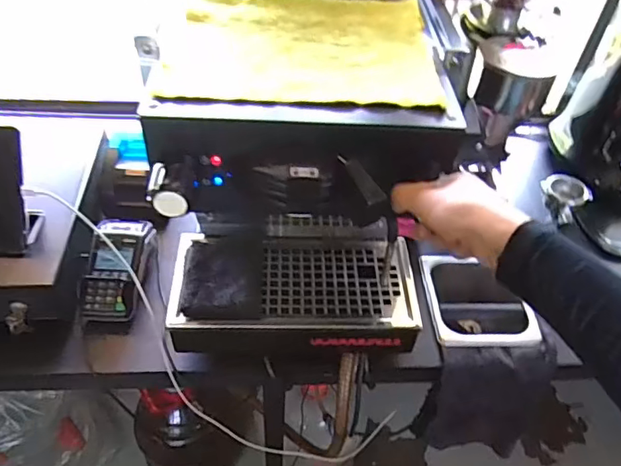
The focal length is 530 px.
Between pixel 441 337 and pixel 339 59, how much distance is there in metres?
0.43

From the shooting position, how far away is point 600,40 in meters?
1.06

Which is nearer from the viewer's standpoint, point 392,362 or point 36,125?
point 392,362

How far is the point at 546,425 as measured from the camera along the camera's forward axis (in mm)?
1596

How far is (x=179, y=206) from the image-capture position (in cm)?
48.4

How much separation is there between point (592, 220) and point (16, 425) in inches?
52.75

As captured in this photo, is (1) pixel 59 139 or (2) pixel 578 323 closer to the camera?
(2) pixel 578 323

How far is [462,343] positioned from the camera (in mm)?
772

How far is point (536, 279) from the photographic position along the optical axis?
38.5 cm

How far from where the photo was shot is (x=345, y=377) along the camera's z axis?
0.72 metres

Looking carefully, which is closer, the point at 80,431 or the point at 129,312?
the point at 129,312

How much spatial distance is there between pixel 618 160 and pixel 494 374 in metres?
0.55

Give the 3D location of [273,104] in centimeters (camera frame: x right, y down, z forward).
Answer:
(-3.5, -12.1, 50.7)

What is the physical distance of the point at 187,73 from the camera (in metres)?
0.53

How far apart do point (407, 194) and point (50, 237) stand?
0.55 m

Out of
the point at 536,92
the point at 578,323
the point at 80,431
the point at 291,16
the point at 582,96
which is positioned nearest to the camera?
the point at 578,323

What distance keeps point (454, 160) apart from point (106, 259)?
62.6 cm

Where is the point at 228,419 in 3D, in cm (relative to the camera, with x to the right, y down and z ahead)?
(-18.8, 43.2, 119.0)

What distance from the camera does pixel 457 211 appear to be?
1.414 ft

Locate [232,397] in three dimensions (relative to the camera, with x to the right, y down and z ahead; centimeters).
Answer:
(-17.7, 37.6, 117.9)

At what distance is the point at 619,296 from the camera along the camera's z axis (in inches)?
13.24

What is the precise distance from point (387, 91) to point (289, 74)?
0.328 feet

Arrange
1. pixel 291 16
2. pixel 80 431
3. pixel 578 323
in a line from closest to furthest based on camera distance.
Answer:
pixel 578 323, pixel 291 16, pixel 80 431
